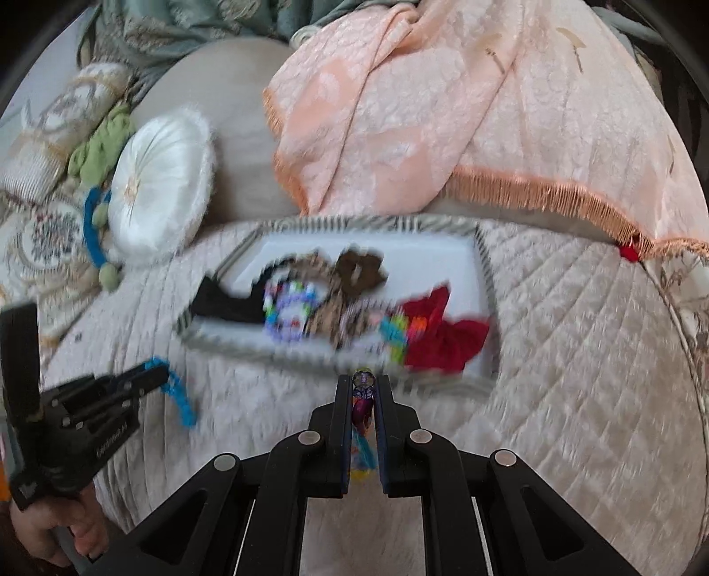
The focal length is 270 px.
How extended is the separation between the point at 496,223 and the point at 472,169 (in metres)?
0.098

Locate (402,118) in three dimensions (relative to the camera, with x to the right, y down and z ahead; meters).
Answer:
(0.069, -0.297, 0.334)

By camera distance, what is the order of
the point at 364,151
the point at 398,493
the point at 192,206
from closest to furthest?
1. the point at 398,493
2. the point at 364,151
3. the point at 192,206

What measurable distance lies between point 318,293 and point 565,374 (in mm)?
271

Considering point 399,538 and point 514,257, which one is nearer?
point 399,538

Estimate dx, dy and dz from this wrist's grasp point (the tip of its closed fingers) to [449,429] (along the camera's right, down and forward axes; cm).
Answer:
(6.8, 5.0, 5.5)

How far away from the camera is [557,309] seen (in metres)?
0.246

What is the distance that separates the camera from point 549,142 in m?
0.265

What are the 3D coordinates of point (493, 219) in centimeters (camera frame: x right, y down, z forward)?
(22.4, -15.6, 38.9)

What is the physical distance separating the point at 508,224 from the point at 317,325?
1.148ft

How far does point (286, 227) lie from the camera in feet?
1.287

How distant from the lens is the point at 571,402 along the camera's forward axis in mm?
173

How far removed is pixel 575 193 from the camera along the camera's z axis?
0.282m

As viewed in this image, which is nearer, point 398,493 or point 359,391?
point 398,493

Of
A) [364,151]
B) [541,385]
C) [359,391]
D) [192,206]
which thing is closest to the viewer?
[359,391]

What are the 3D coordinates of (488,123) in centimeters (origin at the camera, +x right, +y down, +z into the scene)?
(18.7, -27.2, 28.7)

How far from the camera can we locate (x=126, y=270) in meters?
0.508

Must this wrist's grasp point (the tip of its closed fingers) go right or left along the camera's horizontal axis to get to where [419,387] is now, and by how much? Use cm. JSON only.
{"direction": "right", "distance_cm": 4.6}

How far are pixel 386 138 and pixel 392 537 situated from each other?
1.565ft

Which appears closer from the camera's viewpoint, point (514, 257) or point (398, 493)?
point (398, 493)

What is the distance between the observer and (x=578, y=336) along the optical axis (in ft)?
0.707

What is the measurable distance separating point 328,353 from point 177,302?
28.6 cm

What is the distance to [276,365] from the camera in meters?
0.249

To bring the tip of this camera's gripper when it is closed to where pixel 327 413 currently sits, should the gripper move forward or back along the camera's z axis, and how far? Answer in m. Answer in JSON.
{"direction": "back", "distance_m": 0.036}

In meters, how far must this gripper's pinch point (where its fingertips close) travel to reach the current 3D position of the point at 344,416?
0.041

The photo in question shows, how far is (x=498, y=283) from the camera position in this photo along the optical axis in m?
0.288

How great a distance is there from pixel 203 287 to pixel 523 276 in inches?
15.02
